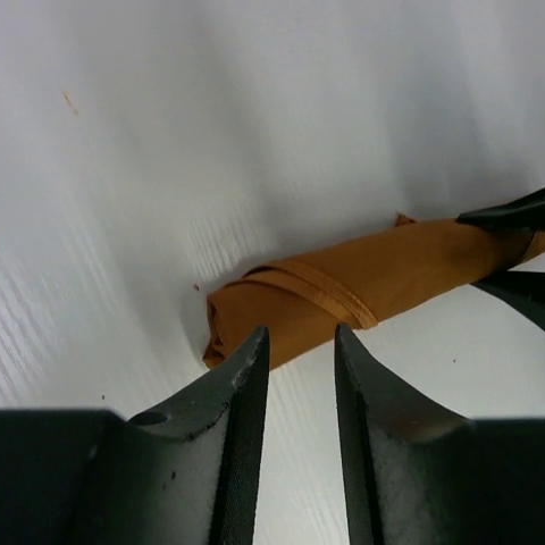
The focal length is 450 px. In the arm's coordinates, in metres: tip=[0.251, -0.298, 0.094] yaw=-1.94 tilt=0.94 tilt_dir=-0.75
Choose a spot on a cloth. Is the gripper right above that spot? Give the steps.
Cloth: at (358, 283)
Spot straight below the gripper: (242, 312)
Gap right in the picture ≈ 0.055 m
Gap up in the picture ≈ 0.012 m
Picture right, in the arm's axes = (cos(yaw), sin(yaw)) = (cos(-1.94), sin(-1.94)) = (-0.361, -0.933)
Picture up, in the arm's axes = (-sin(yaw), cos(yaw)) = (0.933, -0.361)
Move = gap right × picture right + gap up × picture up = 0.055 × (-0.361, -0.933) + 0.012 × (0.933, -0.361) = (-0.009, -0.056) m
Goal = tip + move = (0.251, -0.298) + (-0.009, -0.056) = (0.242, -0.354) m
Distance to move = √((-0.009)² + (-0.056)²) = 0.057 m
Lined up (within 0.02 m)? 0.057 ≥ 0.02, so no
